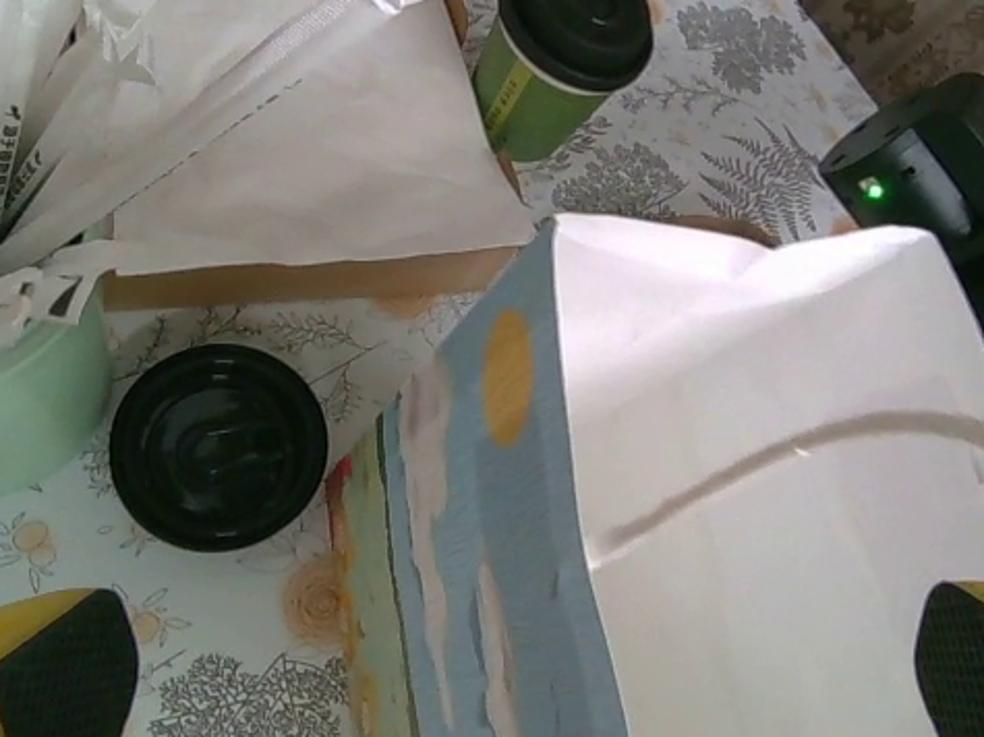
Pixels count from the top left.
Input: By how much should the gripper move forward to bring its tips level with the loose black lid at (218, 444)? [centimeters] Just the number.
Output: 23.5
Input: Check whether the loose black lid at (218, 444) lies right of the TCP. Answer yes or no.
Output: no
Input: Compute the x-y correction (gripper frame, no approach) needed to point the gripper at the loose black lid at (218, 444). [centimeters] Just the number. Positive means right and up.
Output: (-13.4, -13.4)
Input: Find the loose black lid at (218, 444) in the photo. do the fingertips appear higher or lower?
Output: lower
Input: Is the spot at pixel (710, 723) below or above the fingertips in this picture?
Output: below
